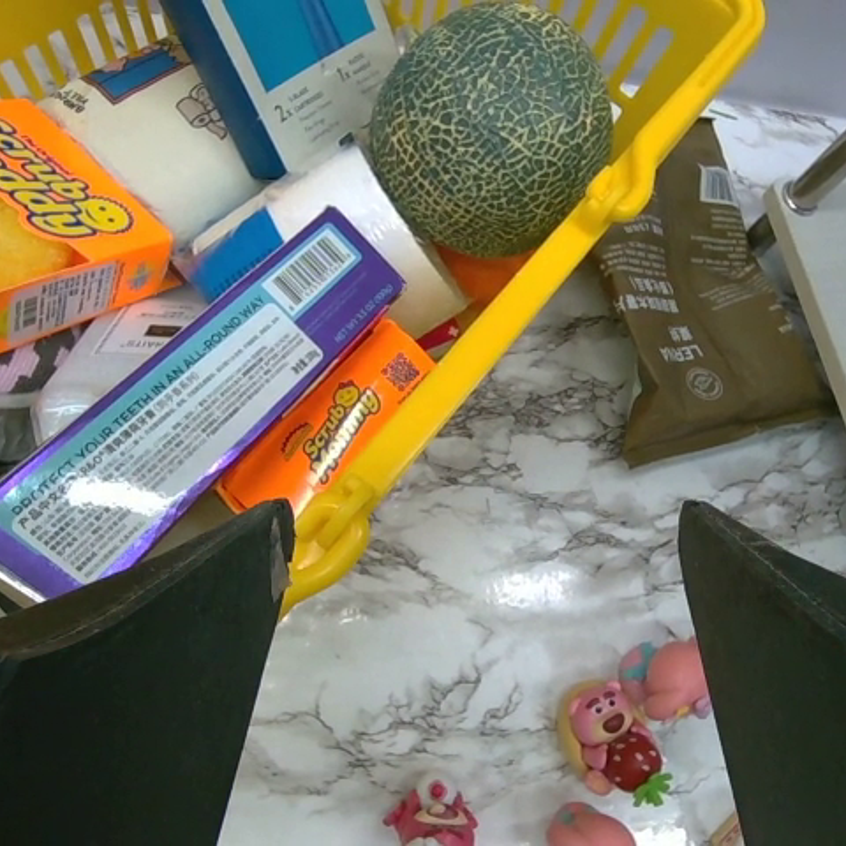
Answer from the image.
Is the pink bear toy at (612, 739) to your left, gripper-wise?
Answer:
no
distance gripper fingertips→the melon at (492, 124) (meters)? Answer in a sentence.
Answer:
Measured at the fingertips, my distance to the melon at (492, 124) is 0.21 m.
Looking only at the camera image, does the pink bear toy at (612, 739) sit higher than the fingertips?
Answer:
No.
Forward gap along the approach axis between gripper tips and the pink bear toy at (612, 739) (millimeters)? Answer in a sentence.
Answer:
For the fingertips to be even with the pink bear toy at (612, 739), the arm must advance 35 mm.
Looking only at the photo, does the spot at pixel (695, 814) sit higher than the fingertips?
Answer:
No.
